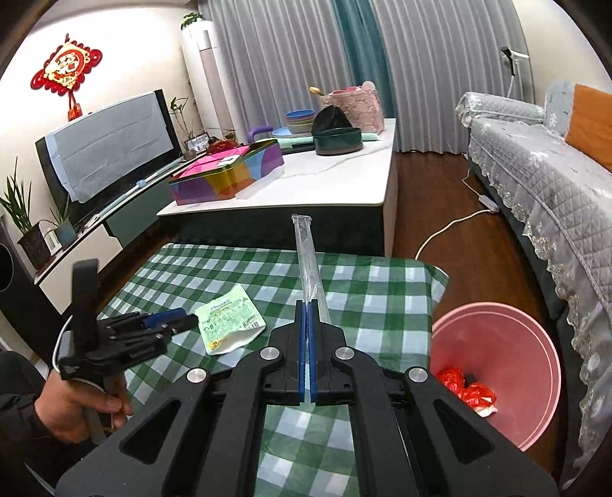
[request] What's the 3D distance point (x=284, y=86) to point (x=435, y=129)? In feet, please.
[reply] 4.7ft
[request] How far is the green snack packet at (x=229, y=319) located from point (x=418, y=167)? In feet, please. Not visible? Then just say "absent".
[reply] 5.5ft
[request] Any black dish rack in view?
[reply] nope
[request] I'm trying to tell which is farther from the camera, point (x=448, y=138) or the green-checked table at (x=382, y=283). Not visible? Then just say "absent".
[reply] point (x=448, y=138)
